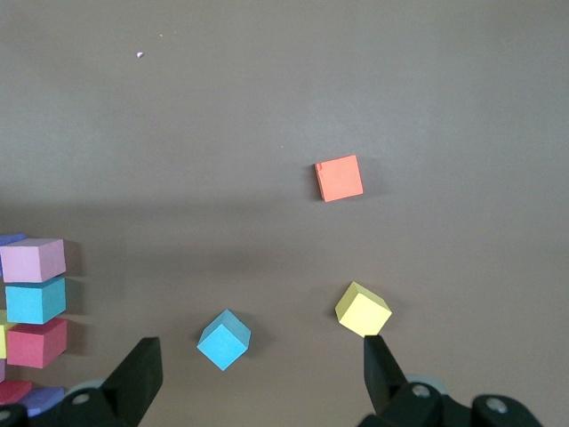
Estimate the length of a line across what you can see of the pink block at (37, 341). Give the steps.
True span ≈ 6.9 cm
Edges: (37, 325), (37, 367)
Span in pixels = 367 - 325 = 42 px
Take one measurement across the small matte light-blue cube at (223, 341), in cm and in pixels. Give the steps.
True span ≈ 7.6 cm
Edges: (208, 358), (241, 323)
Span in pixels = sqrt((241 - 208)^2 + (358 - 323)^2) = 48 px
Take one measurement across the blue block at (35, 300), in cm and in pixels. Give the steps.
True span ≈ 6.8 cm
Edges: (34, 282), (37, 324)
Span in pixels = sqrt((37 - 34)^2 + (324 - 282)^2) = 42 px
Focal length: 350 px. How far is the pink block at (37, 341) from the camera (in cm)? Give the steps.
Distance from the camera = focal length * true span / span in pixels = 350 * 6.9 / 42 = 57.5 cm
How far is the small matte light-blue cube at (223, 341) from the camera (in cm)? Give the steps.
Distance from the camera = focal length * true span / span in pixels = 350 * 7.6 / 48 = 55.4 cm
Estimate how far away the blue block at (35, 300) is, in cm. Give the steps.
Distance from the camera = focal length * true span / span in pixels = 350 * 6.8 / 42 = 56.7 cm
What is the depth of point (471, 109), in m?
0.557
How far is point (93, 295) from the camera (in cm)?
61.1
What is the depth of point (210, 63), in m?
0.553
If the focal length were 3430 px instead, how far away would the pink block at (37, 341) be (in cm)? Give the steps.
Distance from the camera = focal length * true span / span in pixels = 3430 * 6.9 / 42 = 563.5 cm
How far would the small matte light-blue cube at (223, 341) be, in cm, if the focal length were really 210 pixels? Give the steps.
Distance from the camera = focal length * true span / span in pixels = 210 * 7.6 / 48 = 33.2 cm
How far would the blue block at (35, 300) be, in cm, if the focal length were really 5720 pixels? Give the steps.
Distance from the camera = focal length * true span / span in pixels = 5720 * 6.8 / 42 = 926.1 cm
